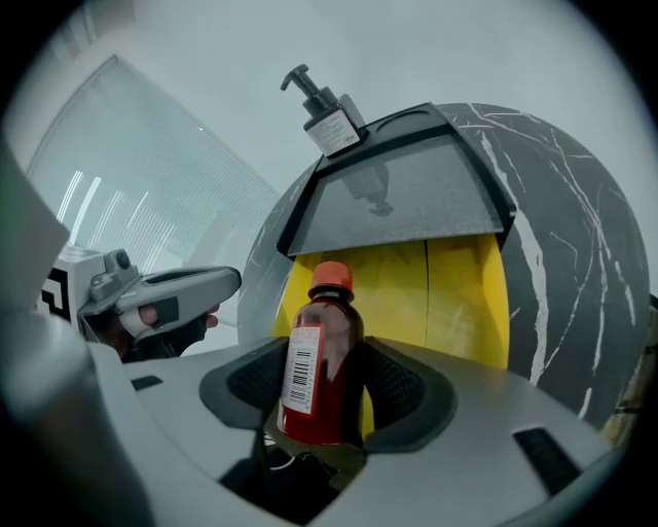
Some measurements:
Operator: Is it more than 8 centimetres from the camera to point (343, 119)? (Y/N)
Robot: Y.
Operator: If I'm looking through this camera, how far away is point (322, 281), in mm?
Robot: About 100 millimetres.
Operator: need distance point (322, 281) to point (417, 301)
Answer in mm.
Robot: About 92 millimetres.
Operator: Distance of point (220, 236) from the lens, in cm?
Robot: About 66.1 centimetres.
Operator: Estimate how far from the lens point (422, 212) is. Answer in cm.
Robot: About 10.5 centimetres.
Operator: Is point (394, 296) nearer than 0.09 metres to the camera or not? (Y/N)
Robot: N.
